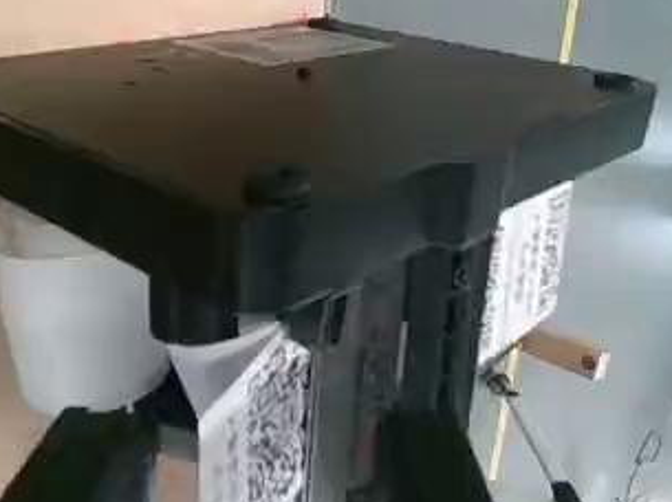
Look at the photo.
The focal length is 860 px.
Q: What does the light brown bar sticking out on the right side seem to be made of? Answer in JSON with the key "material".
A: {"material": "wood"}
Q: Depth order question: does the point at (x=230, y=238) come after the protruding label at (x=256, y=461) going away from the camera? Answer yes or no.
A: No.
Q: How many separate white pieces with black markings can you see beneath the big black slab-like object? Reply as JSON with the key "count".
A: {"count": 2}
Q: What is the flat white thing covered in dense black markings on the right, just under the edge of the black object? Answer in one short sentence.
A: It looks like a printed paper sheet or label.
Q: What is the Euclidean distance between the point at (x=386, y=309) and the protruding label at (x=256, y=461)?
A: Around 5 centimeters.
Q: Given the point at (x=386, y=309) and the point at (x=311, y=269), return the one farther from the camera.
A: The point at (x=386, y=309).
